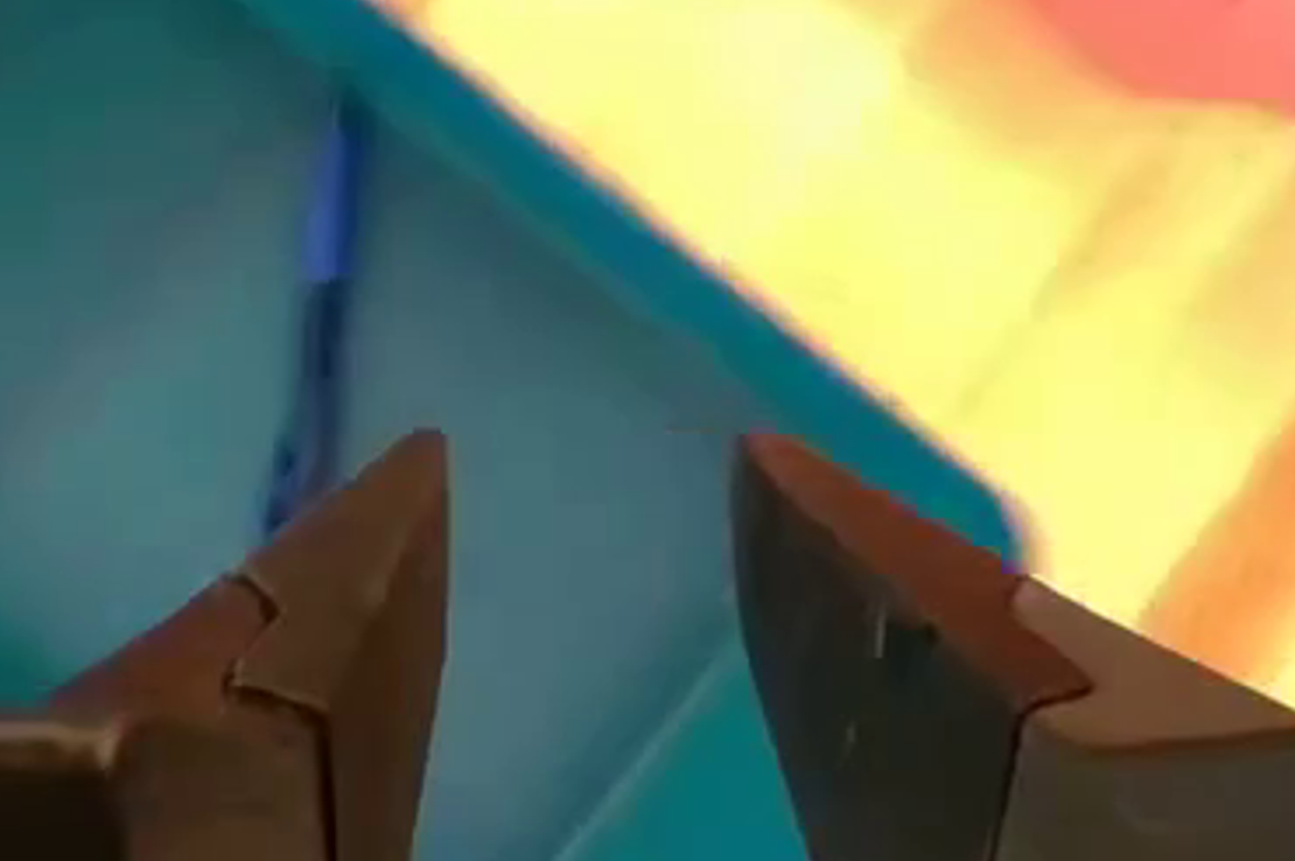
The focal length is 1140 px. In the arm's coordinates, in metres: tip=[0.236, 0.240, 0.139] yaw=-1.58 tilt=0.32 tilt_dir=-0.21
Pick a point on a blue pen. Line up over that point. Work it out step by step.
Blue pen: at (330, 239)
Where the gripper would land: (508, 352)
Gap right in the picture ≈ -0.039 m
Gap up in the picture ≈ 0.025 m
Picture right, in the arm's axes = (cos(yaw), sin(yaw)) = (cos(-1.58), sin(-1.58)) = (-0.009, -1.000)
Picture up, in the arm's axes = (-sin(yaw), cos(yaw)) = (1.000, -0.009)
Move = gap right · picture right + gap up · picture up = -0.039 · (-0.009, -1.000) + 0.025 · (1.000, -0.009) = (0.025, 0.039) m
Goal = tip + move = (0.236, 0.240) + (0.025, 0.039) = (0.261, 0.279) m
Distance to move = √(0.025² + 0.039²) = 0.046 m
Lined up to begin with (within 0.02 m)? 0.046 ≥ 0.02, so no
